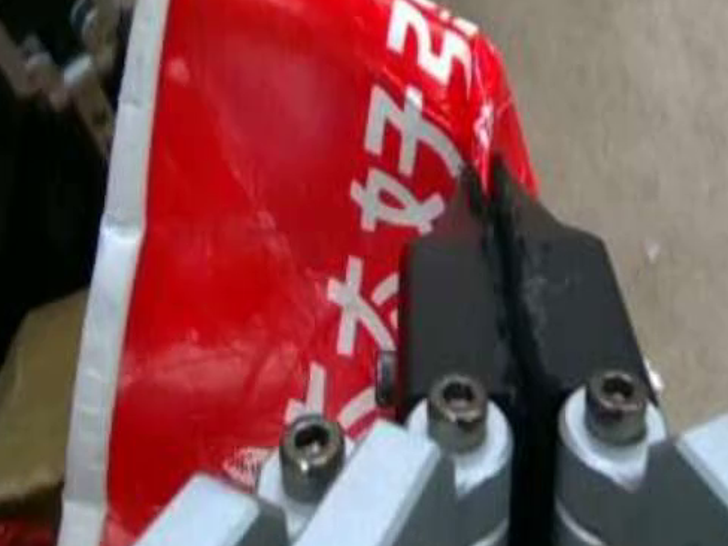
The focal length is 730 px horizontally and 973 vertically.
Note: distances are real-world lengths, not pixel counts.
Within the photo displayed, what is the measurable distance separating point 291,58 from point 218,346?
3.8cm

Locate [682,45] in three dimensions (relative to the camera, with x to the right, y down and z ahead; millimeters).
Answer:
(453, -242, 980)

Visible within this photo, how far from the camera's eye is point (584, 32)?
2.912 ft

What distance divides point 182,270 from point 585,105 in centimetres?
79.2

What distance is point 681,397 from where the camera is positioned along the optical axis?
2.454ft

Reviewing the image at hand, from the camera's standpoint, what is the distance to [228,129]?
0.12 metres

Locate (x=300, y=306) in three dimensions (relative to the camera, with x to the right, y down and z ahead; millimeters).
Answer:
(-10, 4, 123)

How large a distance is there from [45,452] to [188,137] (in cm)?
11.9

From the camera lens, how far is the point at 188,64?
11.4 cm

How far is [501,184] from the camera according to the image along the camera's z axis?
11.5cm

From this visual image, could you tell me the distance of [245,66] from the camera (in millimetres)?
115

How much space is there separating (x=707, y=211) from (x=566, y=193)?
237mm

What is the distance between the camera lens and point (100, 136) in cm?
25.9

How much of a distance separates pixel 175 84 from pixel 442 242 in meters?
0.05

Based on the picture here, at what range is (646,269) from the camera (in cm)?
79.2

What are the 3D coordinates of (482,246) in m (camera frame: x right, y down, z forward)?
(0.019, -0.003, 0.113)

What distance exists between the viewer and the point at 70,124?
258 millimetres

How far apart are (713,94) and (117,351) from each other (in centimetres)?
102.7
